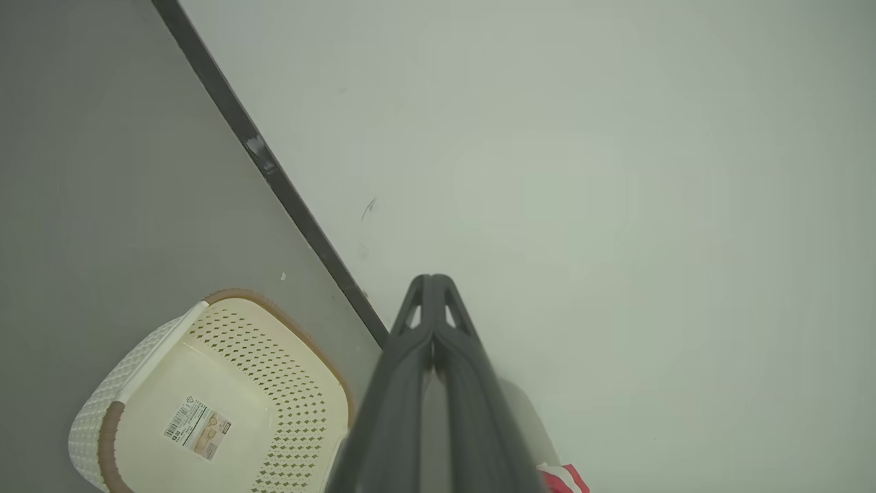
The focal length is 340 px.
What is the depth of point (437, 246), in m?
0.68
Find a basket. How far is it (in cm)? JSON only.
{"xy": [217, 413], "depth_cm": 43.7}
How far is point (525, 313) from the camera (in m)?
0.72
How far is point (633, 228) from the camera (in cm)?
57.6
